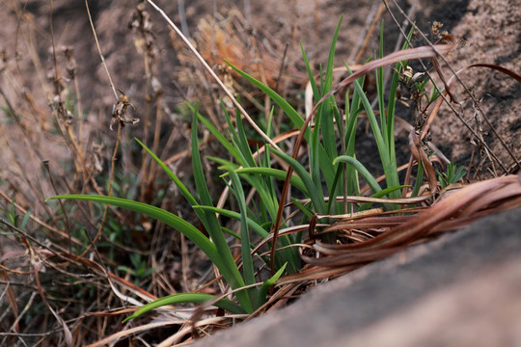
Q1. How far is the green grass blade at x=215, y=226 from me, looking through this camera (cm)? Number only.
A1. 65.1

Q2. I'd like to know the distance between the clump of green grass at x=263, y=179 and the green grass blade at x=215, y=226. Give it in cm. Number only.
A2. 8.3

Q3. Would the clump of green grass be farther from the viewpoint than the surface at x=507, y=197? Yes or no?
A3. Yes.

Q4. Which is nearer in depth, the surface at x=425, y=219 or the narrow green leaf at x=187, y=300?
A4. surface at x=425, y=219

